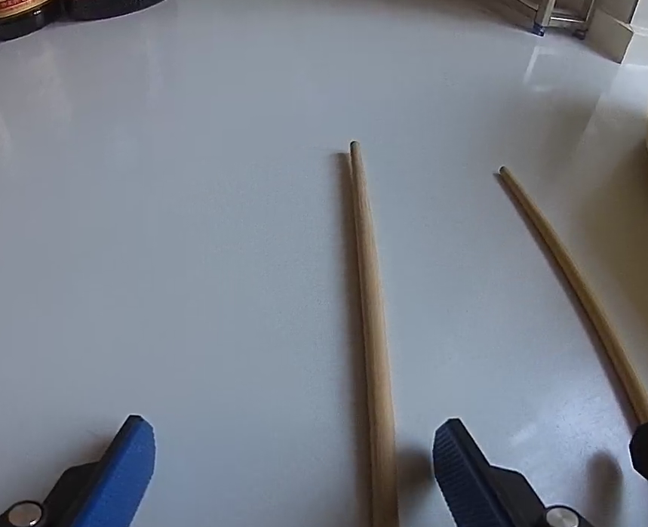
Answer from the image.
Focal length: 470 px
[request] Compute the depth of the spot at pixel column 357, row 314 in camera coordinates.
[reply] 5.8 inches.
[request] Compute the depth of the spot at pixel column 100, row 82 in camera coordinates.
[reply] 9.3 inches.
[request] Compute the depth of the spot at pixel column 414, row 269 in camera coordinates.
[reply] 6.4 inches.
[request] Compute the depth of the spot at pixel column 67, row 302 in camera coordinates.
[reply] 5.6 inches.
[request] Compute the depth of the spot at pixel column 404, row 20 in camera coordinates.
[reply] 12.7 inches.
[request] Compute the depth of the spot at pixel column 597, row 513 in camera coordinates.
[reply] 4.3 inches.
